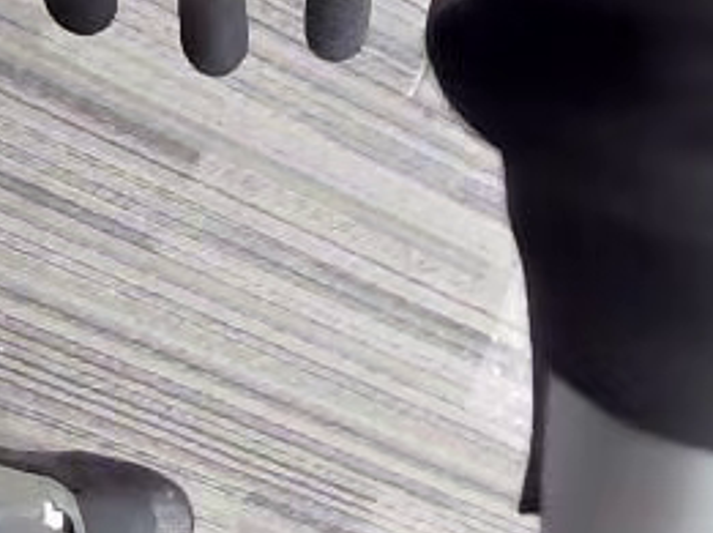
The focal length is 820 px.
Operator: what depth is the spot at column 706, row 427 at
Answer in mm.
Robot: The depth is 80 millimeters.
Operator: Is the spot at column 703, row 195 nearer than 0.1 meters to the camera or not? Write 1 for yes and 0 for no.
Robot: 1
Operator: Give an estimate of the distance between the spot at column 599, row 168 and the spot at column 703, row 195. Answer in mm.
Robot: roughly 8 millimeters
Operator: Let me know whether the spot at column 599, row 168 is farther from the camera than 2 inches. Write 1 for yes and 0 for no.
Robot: 1
